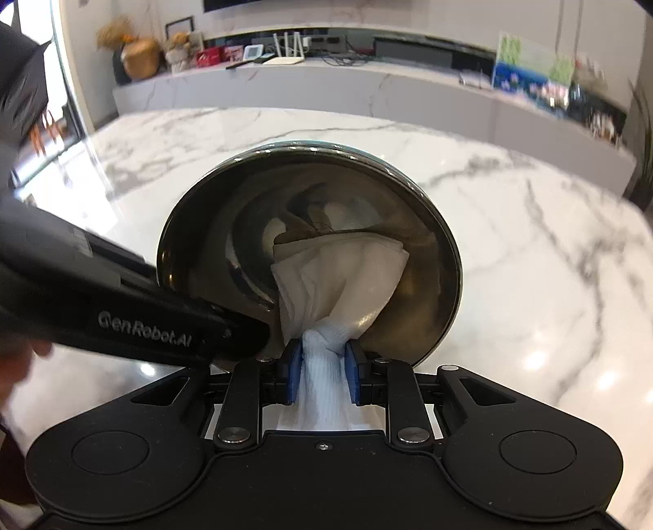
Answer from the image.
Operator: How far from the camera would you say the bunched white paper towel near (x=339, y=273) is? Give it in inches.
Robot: Roughly 4.9 in.
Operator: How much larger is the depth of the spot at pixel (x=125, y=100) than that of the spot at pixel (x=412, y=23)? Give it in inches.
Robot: Something like 27.0 in.
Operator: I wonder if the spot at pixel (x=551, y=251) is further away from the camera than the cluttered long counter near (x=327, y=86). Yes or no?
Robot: no
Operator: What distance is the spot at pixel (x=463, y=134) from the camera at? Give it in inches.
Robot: 44.8 in.
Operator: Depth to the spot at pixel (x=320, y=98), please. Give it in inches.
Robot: 50.5 in or so.
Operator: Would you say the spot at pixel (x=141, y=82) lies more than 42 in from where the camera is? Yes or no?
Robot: yes
